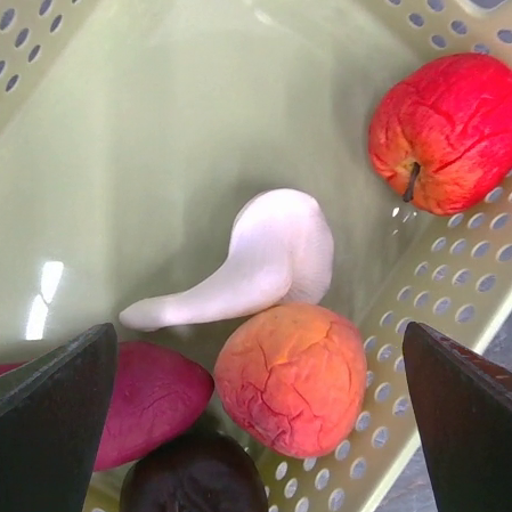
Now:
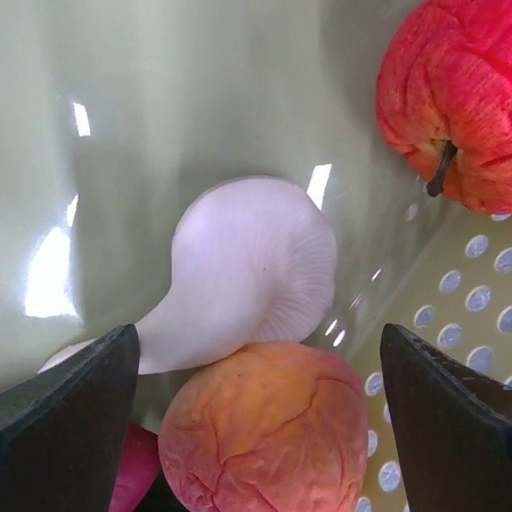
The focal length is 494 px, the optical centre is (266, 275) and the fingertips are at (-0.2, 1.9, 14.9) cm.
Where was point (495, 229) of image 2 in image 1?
[450, 231]
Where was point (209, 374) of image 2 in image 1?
[254, 320]
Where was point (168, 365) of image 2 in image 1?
[224, 317]
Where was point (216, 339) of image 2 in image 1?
[259, 295]
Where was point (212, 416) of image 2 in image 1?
[260, 342]
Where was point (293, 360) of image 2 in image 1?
[312, 310]
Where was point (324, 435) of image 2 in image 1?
[337, 354]
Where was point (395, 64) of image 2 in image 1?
[380, 116]
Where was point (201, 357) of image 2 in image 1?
[246, 309]
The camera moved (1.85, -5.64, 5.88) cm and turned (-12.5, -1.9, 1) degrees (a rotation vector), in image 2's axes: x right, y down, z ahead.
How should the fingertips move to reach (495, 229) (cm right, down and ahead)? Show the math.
Match in image 1: (450, 231)
Lens distortion: small
Without the rotation = (450, 231) rotated by (12.5, 1.9, -1) degrees = (476, 113)
Shift in y = 113 - 229 = -116 px
Pixels from centre = 113 - 275 = -162 px
Depth = (focal length * move down - pixels from centre * move ahead) / shift = (494 * (-5.64) - (-162) * 5.88) / (-116) = (-2786.16 - (-952.56)) / (-116) = -1833.6 / (-116) = 15.8 cm
Right of the camera = (x - centre x) * depth / focal length = (495 - 266) * 15.8 / 494 = 7.3 cm
Down from the camera = (y - centre y) * depth / focal length = (229 - 275) * 15.8 / 494 = -1.5 cm
Offset = (right, down, depth) - fingertips = (7.3, -1.5, 15.8) - (-0.2, 1.9, 14.9) = (7.5, -3.4, 0.9) cm
Would the fingertips close on that exact spot? no
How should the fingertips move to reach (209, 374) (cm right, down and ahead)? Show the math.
Match in image 1: (254, 320)
Lens distortion: small
Without the rotation = (254, 320) rotated by (12.5, 1.9, -1) degrees = (270, 212)
Shift in y = 212 - 374 = -162 px
Pixels from centre = 212 - 275 = -63 px
Depth = (focal length * move down - pixels from centre * move ahead) / shift = (494 * (-5.64) - (-63) * 5.88) / (-162) = (-2786.16 - (-370.44)) / (-162) = -2415.72 / (-162) = 14.9 cm
Right of the camera = (x - centre x) * depth / focal length = (209 - 266) * 14.9 / 494 = -1.7 cm
Down from the camera = (y - centre y) * depth / focal length = (374 - 275) * 14.9 / 494 = 3.0 cm
Offset = (right, down, depth) - fingertips = (-1.7, 3.0, 14.9) - (-0.2, 1.9, 14.9) = (-1.5, 1.1, 0.0) cm
Would the fingertips close on that exact spot? yes
